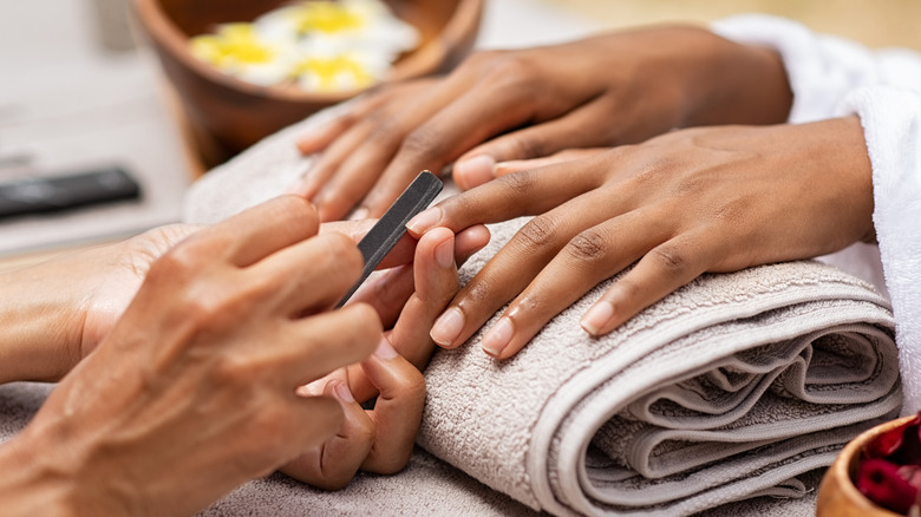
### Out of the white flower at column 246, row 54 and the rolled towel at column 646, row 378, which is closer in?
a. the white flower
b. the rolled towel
b

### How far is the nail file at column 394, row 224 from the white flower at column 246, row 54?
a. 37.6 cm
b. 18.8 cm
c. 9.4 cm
a

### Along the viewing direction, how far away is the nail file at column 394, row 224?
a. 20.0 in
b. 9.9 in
a

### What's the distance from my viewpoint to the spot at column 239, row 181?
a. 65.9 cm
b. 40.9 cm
a

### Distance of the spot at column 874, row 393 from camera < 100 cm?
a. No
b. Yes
b

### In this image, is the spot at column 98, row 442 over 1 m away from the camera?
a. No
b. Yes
a

